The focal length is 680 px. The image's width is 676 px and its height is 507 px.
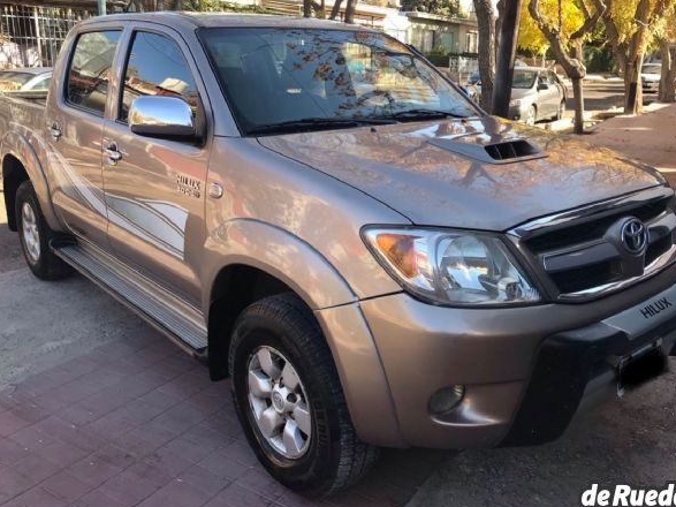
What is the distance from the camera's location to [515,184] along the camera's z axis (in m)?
2.53

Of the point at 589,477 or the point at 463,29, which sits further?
the point at 463,29

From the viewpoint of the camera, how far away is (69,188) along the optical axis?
14.4ft

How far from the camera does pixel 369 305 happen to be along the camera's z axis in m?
2.27

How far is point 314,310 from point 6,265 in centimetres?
437

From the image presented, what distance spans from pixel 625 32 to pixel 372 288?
1875 centimetres

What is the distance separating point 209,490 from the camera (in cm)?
290

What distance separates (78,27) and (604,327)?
13.0 ft

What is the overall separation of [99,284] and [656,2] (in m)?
18.7

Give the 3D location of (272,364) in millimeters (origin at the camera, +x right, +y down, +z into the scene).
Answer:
(-264, 447, 2760)

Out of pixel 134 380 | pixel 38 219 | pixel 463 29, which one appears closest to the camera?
pixel 134 380

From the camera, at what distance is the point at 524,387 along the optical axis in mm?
2276

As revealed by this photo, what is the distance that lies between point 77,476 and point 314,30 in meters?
2.53

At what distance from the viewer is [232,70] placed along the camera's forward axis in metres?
3.25

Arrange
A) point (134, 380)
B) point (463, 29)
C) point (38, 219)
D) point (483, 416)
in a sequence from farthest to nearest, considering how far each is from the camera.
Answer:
point (463, 29)
point (38, 219)
point (134, 380)
point (483, 416)

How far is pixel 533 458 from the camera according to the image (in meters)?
3.08

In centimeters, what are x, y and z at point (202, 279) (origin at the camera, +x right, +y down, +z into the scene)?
(-61, 12, 309)

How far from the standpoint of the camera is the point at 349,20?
14207 mm

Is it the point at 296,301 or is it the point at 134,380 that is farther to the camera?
the point at 134,380

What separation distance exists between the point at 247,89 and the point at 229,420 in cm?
162

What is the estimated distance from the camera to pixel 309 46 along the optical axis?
142 inches

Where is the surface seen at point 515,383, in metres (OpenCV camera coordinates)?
(0.59, 0.43, 2.26)

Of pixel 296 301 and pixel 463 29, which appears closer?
pixel 296 301
